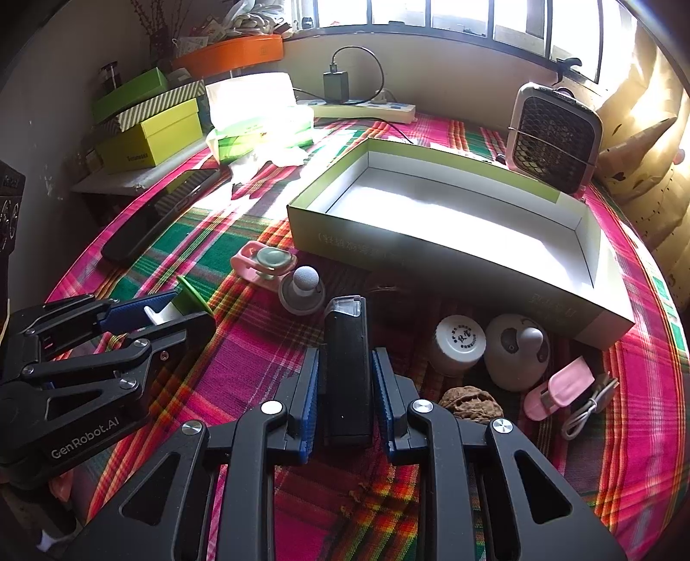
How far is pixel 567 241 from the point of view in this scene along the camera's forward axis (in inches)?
7.21

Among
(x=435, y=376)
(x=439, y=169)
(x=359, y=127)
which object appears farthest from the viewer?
(x=359, y=127)

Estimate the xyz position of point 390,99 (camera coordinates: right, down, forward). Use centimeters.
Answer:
(9.9, -39.5, 44.1)

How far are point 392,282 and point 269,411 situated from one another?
86mm

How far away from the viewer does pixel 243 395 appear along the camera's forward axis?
11.9 cm

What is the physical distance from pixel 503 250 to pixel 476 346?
0.105 m

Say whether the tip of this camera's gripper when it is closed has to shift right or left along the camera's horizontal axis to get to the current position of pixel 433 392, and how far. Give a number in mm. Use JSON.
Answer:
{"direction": "right", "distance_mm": 43}

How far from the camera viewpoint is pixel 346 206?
0.212 metres

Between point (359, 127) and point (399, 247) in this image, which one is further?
point (359, 127)

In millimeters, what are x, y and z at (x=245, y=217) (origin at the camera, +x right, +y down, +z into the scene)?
(-86, -63, 217)

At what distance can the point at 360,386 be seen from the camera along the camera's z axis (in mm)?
96

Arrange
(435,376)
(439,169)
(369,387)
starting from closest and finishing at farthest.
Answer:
(369,387)
(435,376)
(439,169)

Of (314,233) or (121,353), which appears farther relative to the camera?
(314,233)

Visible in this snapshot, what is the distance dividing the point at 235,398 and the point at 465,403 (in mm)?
107

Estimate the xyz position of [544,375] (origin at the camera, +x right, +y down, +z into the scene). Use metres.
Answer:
(0.116, 0.050, 0.114)

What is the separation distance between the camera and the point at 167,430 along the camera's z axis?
0.339 ft

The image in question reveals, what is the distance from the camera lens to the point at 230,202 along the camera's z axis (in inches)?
9.36

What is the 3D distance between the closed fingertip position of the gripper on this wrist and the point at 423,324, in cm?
4.8

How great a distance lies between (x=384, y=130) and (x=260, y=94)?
0.198m

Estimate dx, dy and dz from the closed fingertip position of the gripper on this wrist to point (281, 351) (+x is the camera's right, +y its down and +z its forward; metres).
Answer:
(-0.033, -0.004, 0.006)

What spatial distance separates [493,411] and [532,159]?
0.299 m

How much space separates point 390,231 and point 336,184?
0.316 feet

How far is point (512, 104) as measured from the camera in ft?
1.281

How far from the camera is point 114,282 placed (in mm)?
178

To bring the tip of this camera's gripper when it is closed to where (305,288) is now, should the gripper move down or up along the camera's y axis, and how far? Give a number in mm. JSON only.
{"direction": "up", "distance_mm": 37}

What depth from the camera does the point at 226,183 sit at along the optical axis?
0.268 metres
